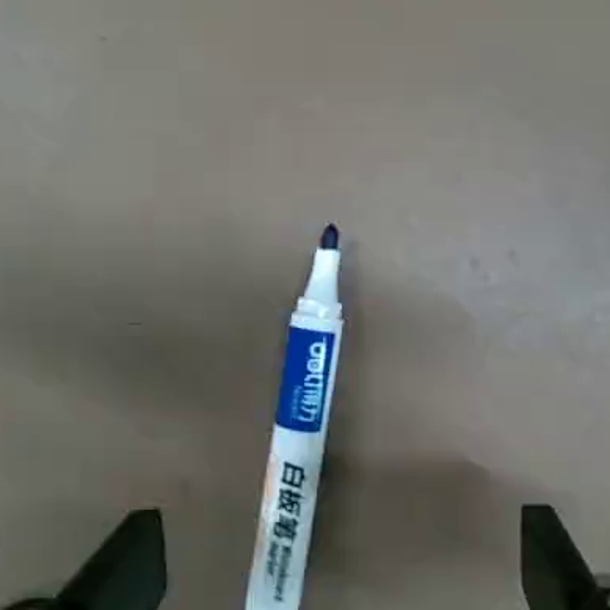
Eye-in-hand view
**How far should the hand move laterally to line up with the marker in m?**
Left 0.015 metres

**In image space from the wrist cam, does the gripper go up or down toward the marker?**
Up

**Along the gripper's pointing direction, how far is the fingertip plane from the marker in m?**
About 0.014 metres

